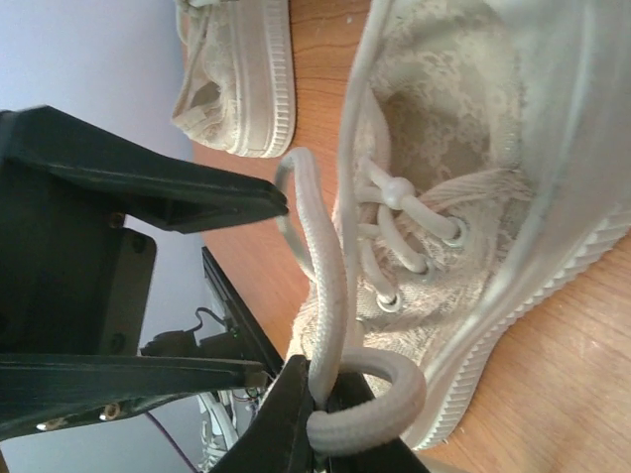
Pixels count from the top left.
Of pixel x=595, y=227 and pixel x=274, y=405, the more distant from the viewpoint is pixel x=595, y=227.
Of pixel x=96, y=395 and pixel x=202, y=255, the one sitting further away is pixel x=202, y=255.
The distance between the lens and pixel x=501, y=352 is 16.3 cm.
A string stretched from pixel x=595, y=227 to pixel x=96, y=395 would measure 13.4 cm.
Pixel x=149, y=276 appears at a camera distance of 16.6 cm.
The camera's distance to pixel x=517, y=366 comes out to 15.7 cm.
